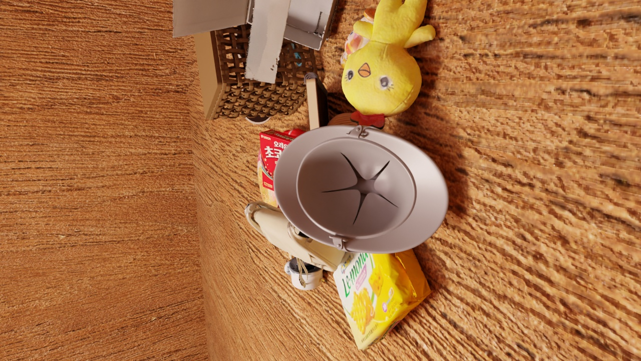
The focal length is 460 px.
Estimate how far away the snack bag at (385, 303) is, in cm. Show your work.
Edge pixels: (348, 254), (379, 340)
True size across the line of sight: about 15.7 cm
Size in the image = sqrt((379 - 348)^2 + (340 - 254)^2) = 91 px
Depth = focal length * true size / size in the image = 460 * 15.7 / 91 = 79.4 cm
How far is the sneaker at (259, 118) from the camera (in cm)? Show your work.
Edge pixels: (254, 26), (249, 122)
True size across the line of sight: about 26.5 cm
Size in the image = sqrt((254 - 249)^2 + (122 - 26)^2) = 96 px
Depth = focal length * true size / size in the image = 460 * 26.5 / 96 = 127.0 cm
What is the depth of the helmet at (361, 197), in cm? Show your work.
Edge pixels: (274, 189), (447, 189)
True size across the line of sight: about 26.8 cm
Size in the image = 447 - 274 = 173 px
Depth = focal length * true size / size in the image = 460 * 26.8 / 173 = 71.3 cm
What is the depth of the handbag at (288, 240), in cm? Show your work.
Edge pixels: (244, 209), (336, 269)
True size across the line of sight: about 20.4 cm
Size in the image = sqrt((336 - 244)^2 + (269 - 209)^2) = 110 px
Depth = focal length * true size / size in the image = 460 * 20.4 / 110 = 85.3 cm
